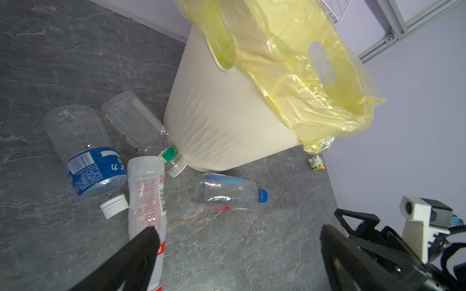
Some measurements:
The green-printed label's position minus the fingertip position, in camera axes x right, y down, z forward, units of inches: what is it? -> [-5.0, -1.2, 8.4]
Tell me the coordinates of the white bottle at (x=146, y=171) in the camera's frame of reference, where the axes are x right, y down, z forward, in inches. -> [-5.6, 1.7, 10.2]
